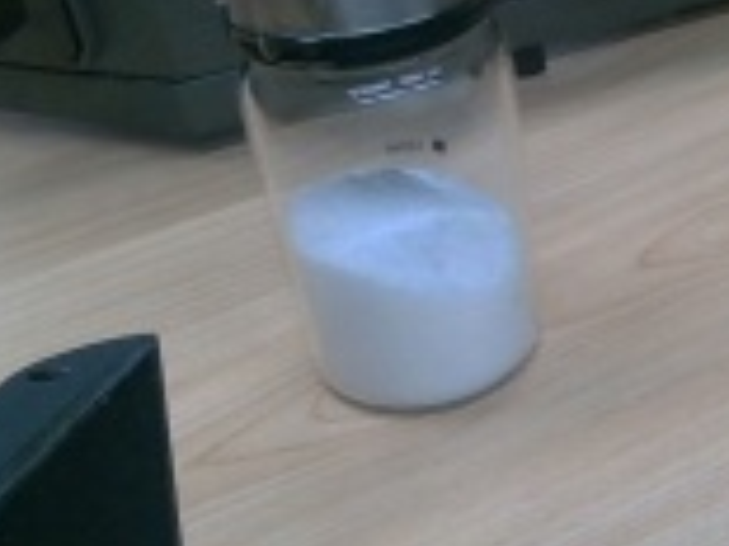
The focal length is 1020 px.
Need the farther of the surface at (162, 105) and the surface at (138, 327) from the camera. the surface at (162, 105)
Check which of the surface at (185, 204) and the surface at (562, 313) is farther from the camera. the surface at (185, 204)
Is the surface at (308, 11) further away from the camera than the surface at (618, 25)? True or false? false
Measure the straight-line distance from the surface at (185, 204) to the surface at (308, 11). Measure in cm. 15.7 cm
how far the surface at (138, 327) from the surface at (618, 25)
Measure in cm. 21.2 cm
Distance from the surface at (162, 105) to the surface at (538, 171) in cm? 12.3 cm
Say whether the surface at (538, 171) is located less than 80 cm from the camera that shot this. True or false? true
